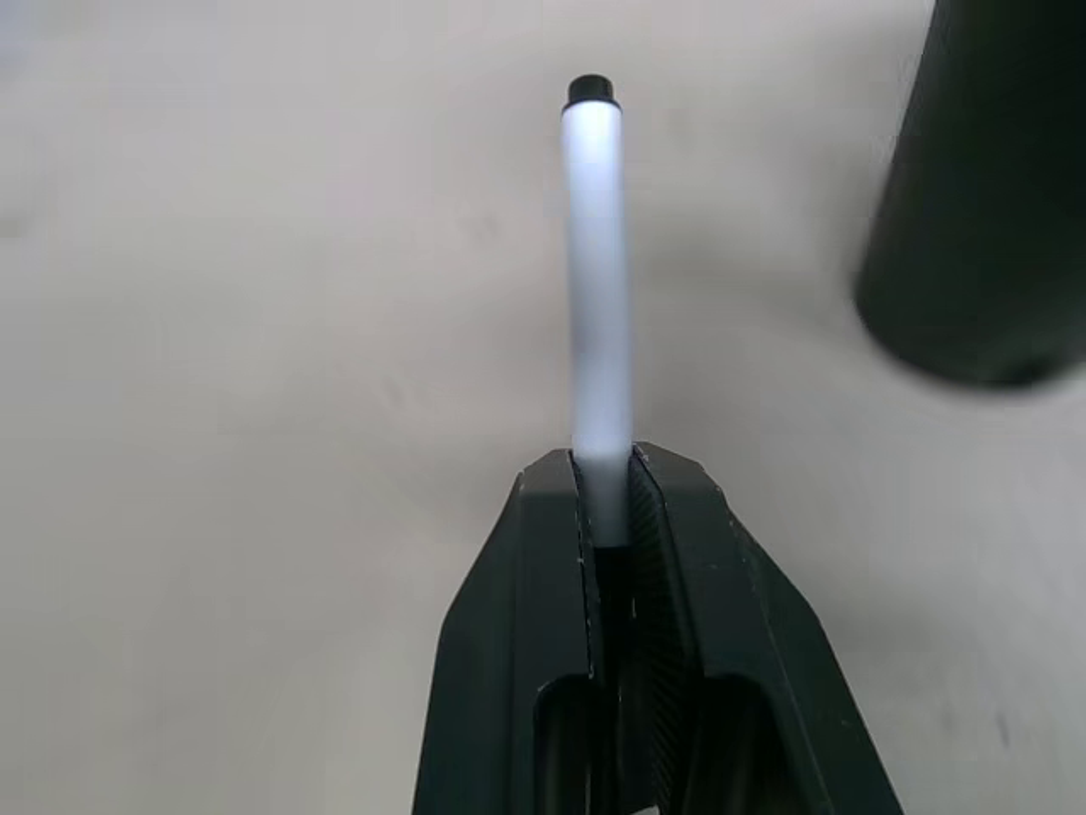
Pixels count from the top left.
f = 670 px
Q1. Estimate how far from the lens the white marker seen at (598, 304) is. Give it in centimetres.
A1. roughly 9.0 centimetres

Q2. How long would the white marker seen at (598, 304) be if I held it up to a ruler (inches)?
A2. roughly 2.5 inches

